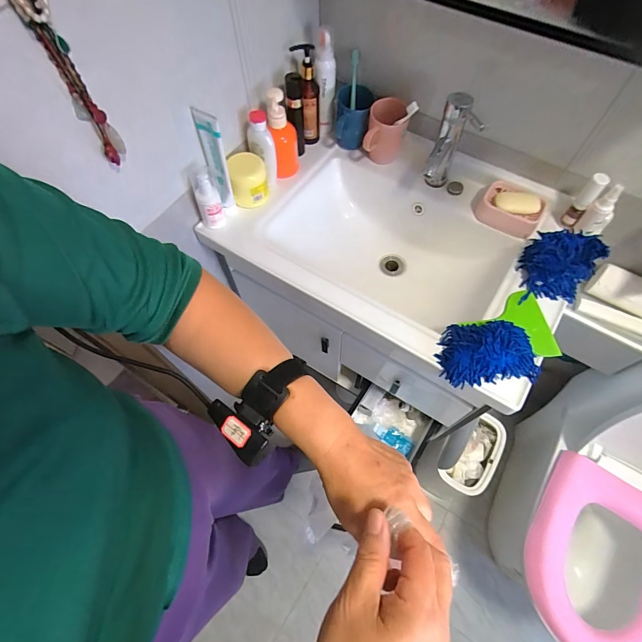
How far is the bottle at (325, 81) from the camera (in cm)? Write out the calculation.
Edges: (325, 28), (325, 134)
Physical span ≈ 23.1 cm
Span in pixels = 134 - 28 = 106 px
Focal length ≈ 350 px
Distance from the camera = focal length * physical span / span in pixels = 350 * 23.1 / 106 = 76.3 cm
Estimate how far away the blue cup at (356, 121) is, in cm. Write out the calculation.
Edges: (360, 84), (343, 149)
Physical span ≈ 15.0 cm
Span in pixels = sqrt((360 - 343)^2 + (149 - 84)^2) = 67 px
Distance from the camera = focal length * physical span / span in pixels = 350 * 15.0 / 67 = 78.4 cm
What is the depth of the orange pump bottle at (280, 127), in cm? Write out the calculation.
Edges: (274, 87), (290, 177)
Physical span ≈ 19.0 cm
Span in pixels = sqrt((290 - 274)^2 + (177 - 87)^2) = 91 px
Distance from the camera = focal length * physical span / span in pixels = 350 * 19.0 / 91 = 73.1 cm
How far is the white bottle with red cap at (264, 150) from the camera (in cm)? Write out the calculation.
Edges: (250, 110), (272, 188)
Physical span ≈ 16.7 cm
Span in pixels = sqrt((272 - 250)^2 + (188 - 110)^2) = 81 px
Distance from the camera = focal length * physical span / span in pixels = 350 * 16.7 / 81 = 72.2 cm
